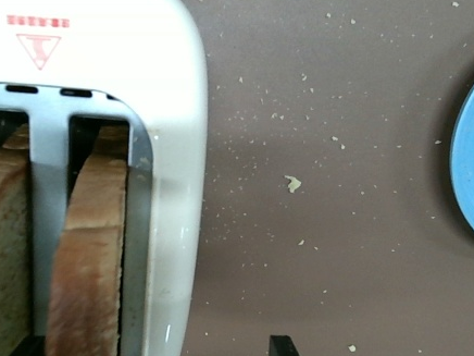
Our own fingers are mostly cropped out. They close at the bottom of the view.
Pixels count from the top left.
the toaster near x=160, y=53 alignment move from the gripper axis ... right by 0.001 m, up by 0.114 m
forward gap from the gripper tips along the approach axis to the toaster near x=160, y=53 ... 0.010 m
